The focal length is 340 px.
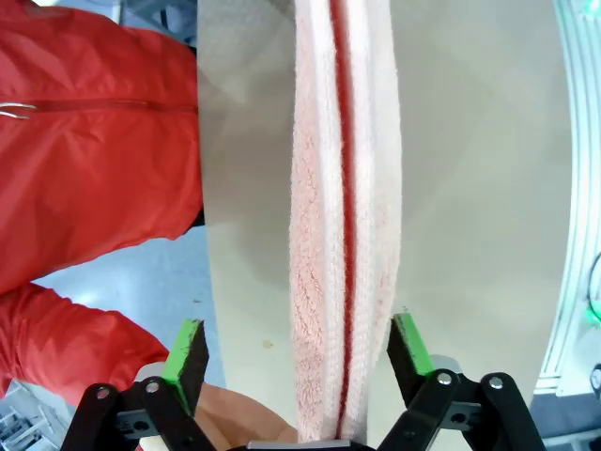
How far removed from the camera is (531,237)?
16.63 inches

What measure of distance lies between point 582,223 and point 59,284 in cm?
292.9

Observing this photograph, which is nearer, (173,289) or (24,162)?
(24,162)

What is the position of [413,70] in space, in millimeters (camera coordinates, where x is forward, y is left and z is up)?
(429, -162, 227)

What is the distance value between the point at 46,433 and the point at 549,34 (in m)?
5.552

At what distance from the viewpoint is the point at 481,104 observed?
1.345 feet

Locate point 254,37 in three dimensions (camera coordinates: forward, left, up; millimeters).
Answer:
(485, 72, 311)

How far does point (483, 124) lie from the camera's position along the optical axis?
415 mm

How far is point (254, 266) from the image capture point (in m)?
0.565

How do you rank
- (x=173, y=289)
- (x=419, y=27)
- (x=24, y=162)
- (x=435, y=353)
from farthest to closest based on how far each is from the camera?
1. (x=173, y=289)
2. (x=435, y=353)
3. (x=419, y=27)
4. (x=24, y=162)

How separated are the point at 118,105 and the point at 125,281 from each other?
178.0cm

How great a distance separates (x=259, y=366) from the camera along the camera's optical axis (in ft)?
1.990

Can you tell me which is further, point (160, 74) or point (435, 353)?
point (435, 353)

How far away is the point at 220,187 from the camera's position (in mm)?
555

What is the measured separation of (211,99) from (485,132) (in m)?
0.431

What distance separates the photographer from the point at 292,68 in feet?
1.569

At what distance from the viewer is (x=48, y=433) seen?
3.029 metres

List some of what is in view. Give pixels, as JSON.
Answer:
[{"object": "towel", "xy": [338, 235]}]
